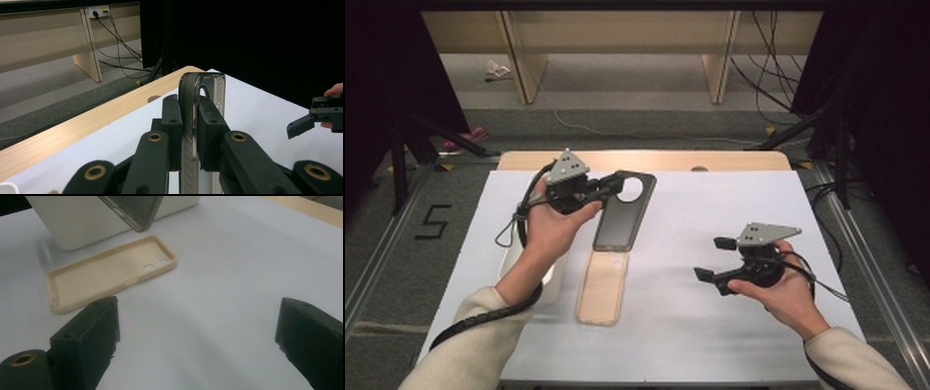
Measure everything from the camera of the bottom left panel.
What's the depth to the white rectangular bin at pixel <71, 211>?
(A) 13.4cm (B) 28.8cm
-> B
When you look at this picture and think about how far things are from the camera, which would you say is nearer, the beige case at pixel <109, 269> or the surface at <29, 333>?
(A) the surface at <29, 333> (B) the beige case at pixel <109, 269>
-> A
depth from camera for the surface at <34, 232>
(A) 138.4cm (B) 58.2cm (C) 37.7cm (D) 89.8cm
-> C
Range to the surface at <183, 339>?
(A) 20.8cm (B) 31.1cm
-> A
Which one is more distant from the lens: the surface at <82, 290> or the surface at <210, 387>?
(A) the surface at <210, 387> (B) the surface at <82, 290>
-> B
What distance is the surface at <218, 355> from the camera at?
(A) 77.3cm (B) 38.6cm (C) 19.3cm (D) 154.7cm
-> C
